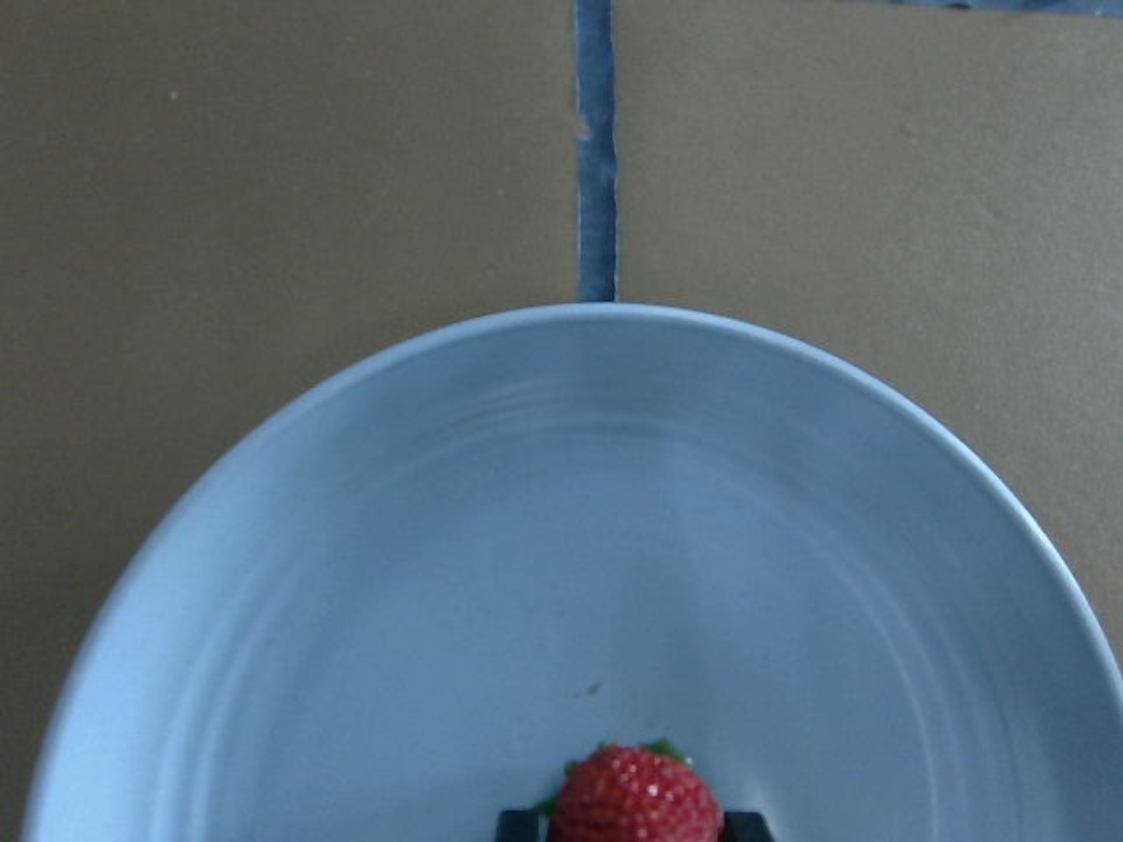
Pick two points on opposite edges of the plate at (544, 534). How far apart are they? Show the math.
Physical span ≈ 17.7 cm
Opposite edges: (127, 572), (1067, 572)
Span in the image = 1067 - 127 = 940 px
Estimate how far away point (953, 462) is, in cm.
16.3
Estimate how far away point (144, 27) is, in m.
0.191
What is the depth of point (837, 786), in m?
0.169
